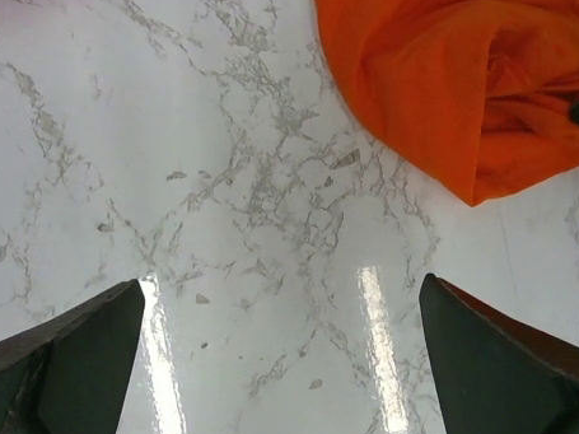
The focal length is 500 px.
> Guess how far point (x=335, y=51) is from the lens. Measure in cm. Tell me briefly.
Point (x=335, y=51) has a depth from the camera of 36.7 cm.
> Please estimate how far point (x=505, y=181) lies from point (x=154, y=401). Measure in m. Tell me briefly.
Measured in 3D, the distance from point (x=505, y=181) to point (x=154, y=401) is 0.307 m.
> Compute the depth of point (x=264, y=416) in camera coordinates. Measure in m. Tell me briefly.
The estimated depth of point (x=264, y=416) from the camera is 0.358 m.
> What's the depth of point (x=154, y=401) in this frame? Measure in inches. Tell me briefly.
Point (x=154, y=401) lies at roughly 13.8 in from the camera.
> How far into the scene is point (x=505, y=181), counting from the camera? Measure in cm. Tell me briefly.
The z-distance from the camera to point (x=505, y=181) is 38.2 cm.
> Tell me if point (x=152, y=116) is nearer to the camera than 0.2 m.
no
